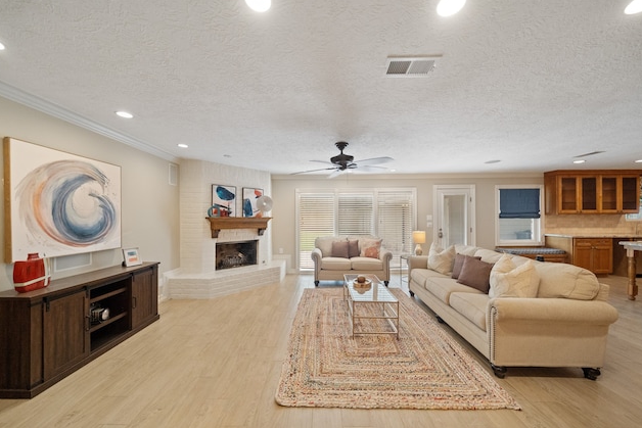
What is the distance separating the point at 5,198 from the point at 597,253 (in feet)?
31.5

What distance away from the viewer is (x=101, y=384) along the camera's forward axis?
2121 millimetres

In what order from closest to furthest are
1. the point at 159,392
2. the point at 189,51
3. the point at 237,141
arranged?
the point at 189,51 → the point at 159,392 → the point at 237,141

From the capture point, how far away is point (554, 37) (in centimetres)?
154

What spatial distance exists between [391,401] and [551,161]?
18.8ft

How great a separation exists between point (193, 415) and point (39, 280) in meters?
1.80

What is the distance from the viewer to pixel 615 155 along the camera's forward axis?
178 inches

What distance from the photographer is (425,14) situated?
4.50ft

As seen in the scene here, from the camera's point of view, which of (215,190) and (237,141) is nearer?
(237,141)

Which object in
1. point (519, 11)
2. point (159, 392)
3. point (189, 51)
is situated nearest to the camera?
point (519, 11)

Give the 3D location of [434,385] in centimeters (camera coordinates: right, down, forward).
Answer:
(93, 141, 206)

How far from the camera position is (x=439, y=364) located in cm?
236

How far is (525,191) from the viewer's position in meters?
6.36

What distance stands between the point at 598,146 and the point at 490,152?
1473mm

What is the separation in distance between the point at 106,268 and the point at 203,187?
211cm

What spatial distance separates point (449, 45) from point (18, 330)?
3765mm

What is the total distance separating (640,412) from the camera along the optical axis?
5.97ft

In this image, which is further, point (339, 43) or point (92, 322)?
point (92, 322)

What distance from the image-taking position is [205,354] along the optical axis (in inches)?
101

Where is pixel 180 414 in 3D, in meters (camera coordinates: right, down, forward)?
(-1.01, 1.43, 1.79)

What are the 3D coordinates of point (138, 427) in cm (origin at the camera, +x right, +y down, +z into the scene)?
(-123, 143, 168)

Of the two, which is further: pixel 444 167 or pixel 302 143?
pixel 444 167

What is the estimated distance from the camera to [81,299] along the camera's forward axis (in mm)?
2373
